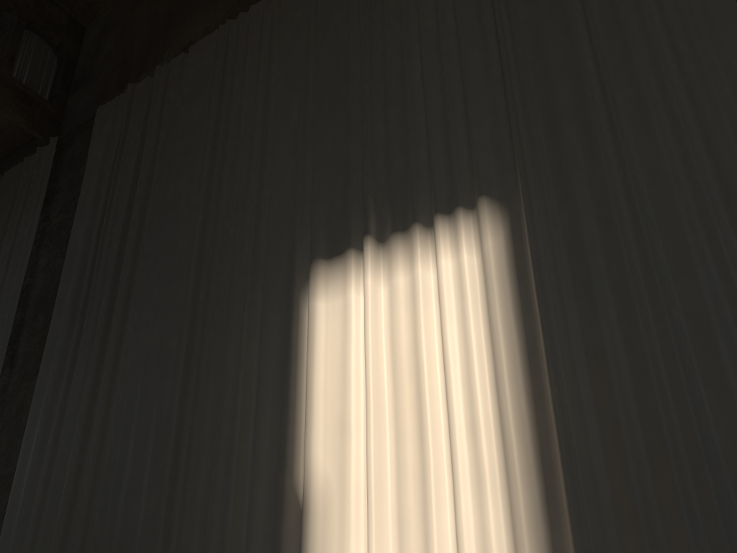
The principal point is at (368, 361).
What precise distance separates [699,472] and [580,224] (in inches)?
72.0

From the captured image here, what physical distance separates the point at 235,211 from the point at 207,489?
292 cm

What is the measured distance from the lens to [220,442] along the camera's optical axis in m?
5.49

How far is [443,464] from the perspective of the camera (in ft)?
14.2

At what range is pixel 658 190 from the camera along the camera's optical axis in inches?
163

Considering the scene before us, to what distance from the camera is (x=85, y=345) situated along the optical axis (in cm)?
728

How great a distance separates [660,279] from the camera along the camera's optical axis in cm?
387

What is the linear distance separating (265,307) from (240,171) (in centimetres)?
193

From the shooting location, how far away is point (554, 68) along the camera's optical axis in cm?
493

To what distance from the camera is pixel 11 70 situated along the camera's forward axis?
9.83m

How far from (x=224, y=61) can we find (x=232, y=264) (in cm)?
316

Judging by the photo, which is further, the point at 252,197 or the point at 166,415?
the point at 252,197

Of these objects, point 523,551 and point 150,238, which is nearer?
point 523,551

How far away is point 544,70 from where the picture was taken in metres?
4.99

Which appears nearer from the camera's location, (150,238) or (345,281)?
(345,281)

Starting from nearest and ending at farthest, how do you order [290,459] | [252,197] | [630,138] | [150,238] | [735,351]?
[735,351] < [630,138] < [290,459] < [252,197] < [150,238]

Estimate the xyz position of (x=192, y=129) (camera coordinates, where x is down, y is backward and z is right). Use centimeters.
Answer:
(-283, -770, -214)

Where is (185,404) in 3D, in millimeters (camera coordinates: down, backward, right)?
(399, -5980, -1732)

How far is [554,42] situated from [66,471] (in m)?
6.17

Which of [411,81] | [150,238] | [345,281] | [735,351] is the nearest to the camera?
[735,351]

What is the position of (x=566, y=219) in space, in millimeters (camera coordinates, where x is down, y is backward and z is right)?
(-1004, -4447, 1389)

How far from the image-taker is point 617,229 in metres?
4.15

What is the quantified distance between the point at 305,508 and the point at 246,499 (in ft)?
2.43
